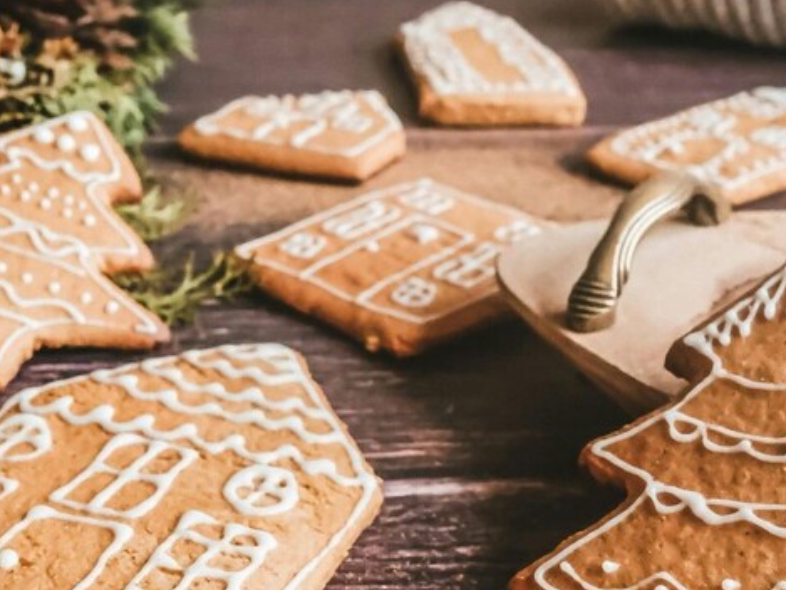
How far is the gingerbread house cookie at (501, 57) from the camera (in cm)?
44.7
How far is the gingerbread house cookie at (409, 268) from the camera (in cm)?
33.4
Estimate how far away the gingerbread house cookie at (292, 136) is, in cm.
40.5
